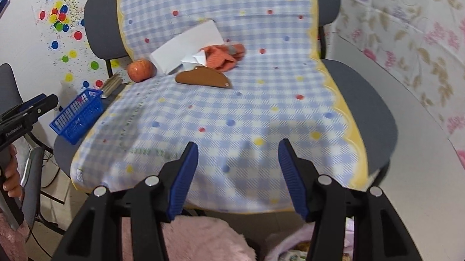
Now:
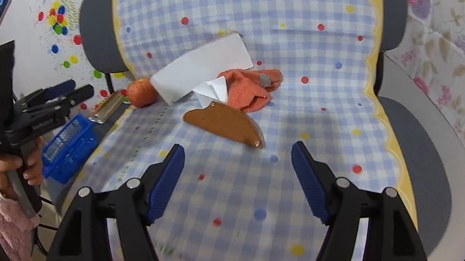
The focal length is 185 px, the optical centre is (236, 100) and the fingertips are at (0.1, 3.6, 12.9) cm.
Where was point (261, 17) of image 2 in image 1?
[227, 8]
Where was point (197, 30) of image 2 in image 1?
[184, 19]
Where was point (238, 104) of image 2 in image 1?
[214, 65]
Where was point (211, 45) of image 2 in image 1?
[193, 29]
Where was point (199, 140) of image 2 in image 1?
[187, 91]
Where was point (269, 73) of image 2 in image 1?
[235, 46]
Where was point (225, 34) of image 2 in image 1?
[203, 21]
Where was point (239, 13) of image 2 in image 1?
[212, 6]
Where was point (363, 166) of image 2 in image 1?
[304, 95]
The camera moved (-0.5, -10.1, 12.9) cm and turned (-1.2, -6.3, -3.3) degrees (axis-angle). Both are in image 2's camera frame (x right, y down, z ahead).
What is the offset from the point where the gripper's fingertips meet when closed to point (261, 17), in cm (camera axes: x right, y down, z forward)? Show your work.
Match in image 1: (227, 8)
Lens distortion: too large to triangulate
Depth ≈ 30.1 cm
Right of the camera ≈ 4.3 cm
Down from the camera ≈ -14.8 cm
From the fingertips = (right, down, depth) − fingertips = (4.3, -14.8, 30.1) − (0.1, 3.6, 12.9) = (4.2, -18.4, 17.2) cm
If I closed now, would that point be between the fingertips? no
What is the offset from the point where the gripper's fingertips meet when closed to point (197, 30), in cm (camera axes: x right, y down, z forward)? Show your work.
Match in image 1: (184, 19)
Lens distortion: too large to triangulate
Depth ≈ 32.3 cm
Right of the camera ≈ -7.5 cm
Down from the camera ≈ -13.2 cm
From the fingertips = (right, down, depth) − fingertips = (-7.5, -13.2, 32.3) − (0.1, 3.6, 12.9) = (-7.6, -16.8, 19.4) cm
If I closed now, would that point be between the fingertips? no
